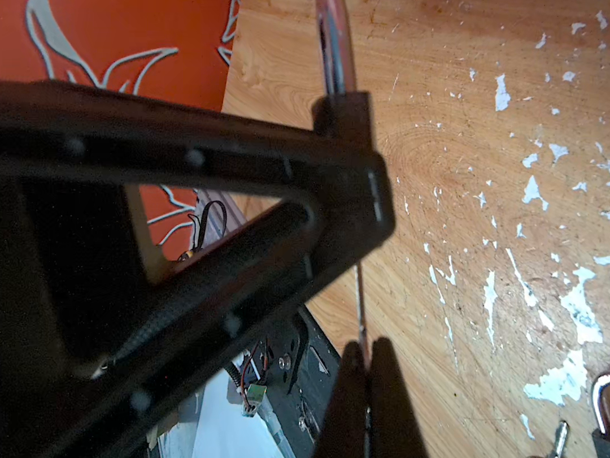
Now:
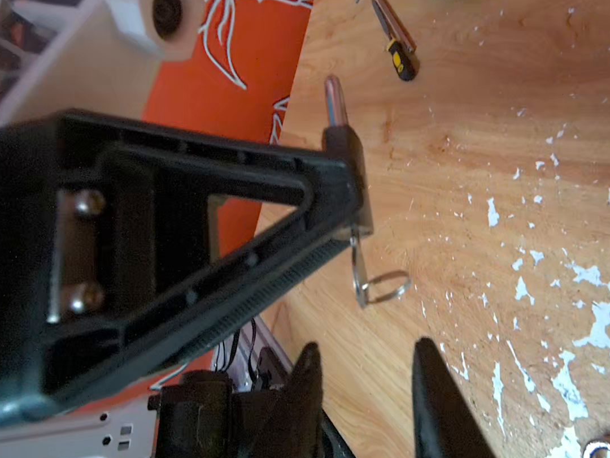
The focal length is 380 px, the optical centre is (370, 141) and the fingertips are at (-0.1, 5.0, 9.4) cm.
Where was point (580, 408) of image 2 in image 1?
[593, 332]
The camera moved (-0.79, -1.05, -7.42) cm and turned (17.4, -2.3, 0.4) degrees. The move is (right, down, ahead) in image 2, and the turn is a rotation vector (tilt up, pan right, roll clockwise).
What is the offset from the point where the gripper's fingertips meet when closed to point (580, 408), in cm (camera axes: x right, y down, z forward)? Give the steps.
Match in image 1: (593, 332)
Lens distortion: small
Corrected for the turn = (593, 332) rotated by (-17.4, 2.3, -0.4) degrees = (675, 516)
Parallax in y = 516 - 408 = 108 px
Pixels from centre = 516 - 141 = 375 px
Depth = (focal length * move down - pixels from centre * move ahead) / parallax = (380 * (-1.05) - 375 * (-7.42)) / 108 = (-399 - (-2782.5)) / 108 = 2383.5 / 108 = 22.1 cm
Right of the camera ~ 12.3 cm
Down from the camera ~ 14.6 cm
Offset = (right, down, depth) - fingertips = (12.3, 14.6, 22.1) - (-0.1, 5.0, 9.4) = (12.4, 9.6, 12.7) cm
Between the fingers? no
